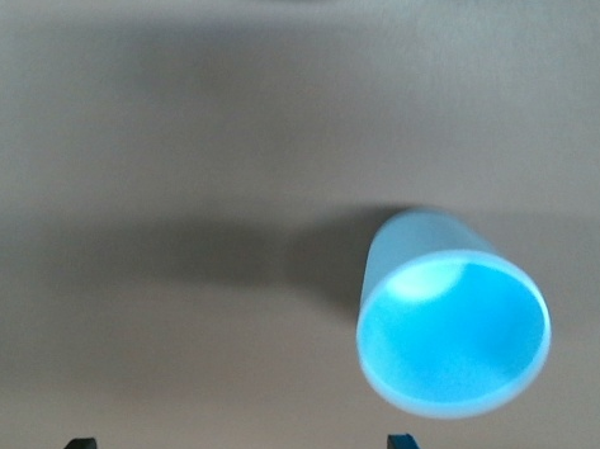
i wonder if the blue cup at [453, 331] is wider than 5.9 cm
yes

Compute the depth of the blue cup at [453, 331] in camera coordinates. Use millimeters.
Roughly 260 mm.

